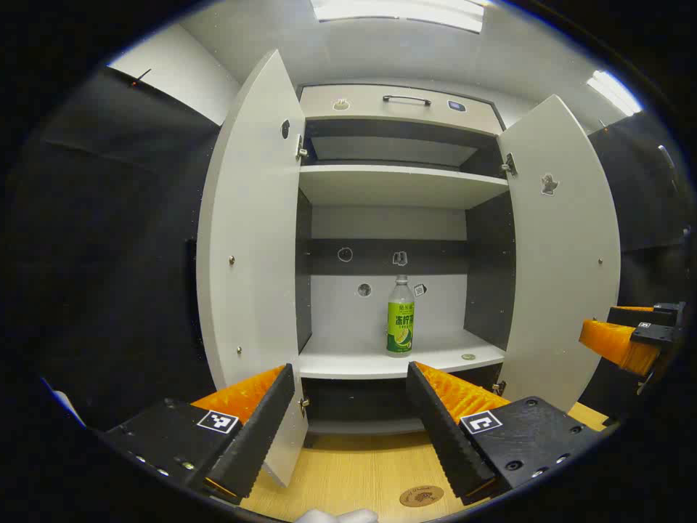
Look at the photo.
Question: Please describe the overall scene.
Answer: A pale cabinet with dark interior panels stands with both doors open, and a green-labelled bottle rests on a white shelf inside it. Black and orange gripper fingers extend into the foreground above a light wood-coloured surface. Dark coverings hang at the sides, and lights are visible on the ceiling.

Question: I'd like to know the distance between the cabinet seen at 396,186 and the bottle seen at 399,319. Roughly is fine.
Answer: ~0.35 m

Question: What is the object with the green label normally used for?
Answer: It is normally used for holding a beverage for drinking.

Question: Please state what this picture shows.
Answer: The picture shows an open cabinet with a green-labelled bottle on one of its shelves, viewed from between two gripper fingers.

